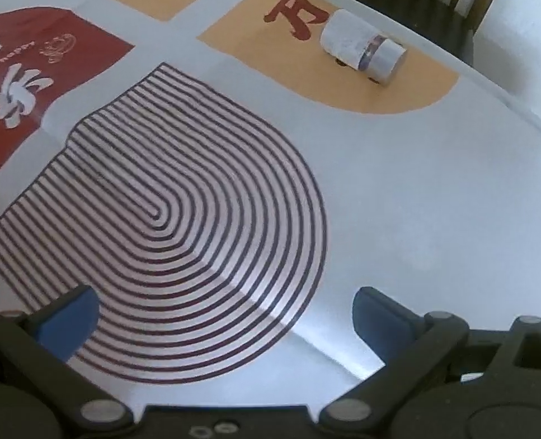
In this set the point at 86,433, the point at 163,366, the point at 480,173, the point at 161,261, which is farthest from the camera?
the point at 480,173

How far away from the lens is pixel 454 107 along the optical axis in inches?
12.84

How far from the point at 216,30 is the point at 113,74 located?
0.336ft

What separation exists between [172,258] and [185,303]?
0.103ft

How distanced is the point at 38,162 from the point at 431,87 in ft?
1.102

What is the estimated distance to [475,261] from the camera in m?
0.273

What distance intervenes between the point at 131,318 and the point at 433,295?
0.654 ft

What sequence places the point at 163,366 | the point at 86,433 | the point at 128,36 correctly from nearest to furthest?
the point at 86,433 < the point at 163,366 < the point at 128,36

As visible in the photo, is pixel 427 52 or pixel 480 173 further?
pixel 427 52

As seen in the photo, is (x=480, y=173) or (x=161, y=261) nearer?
(x=161, y=261)

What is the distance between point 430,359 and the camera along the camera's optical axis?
0.245 ft

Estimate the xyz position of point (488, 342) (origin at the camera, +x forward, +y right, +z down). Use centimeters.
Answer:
(8.2, 4.9, 2.8)

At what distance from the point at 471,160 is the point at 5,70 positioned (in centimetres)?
42.2

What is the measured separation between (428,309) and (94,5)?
41.8 centimetres

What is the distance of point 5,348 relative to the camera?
0.220 feet

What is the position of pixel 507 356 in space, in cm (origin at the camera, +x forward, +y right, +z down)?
(7.2, 4.9, 2.8)

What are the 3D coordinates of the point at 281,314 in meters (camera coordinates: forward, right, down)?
(0.255, 0.007, 0.059)

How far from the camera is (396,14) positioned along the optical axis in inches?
32.69

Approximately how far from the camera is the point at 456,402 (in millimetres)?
59

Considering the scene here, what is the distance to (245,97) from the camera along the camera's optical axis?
0.322 meters

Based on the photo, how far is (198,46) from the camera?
344 mm

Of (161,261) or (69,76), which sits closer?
(161,261)

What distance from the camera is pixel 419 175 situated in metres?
0.300
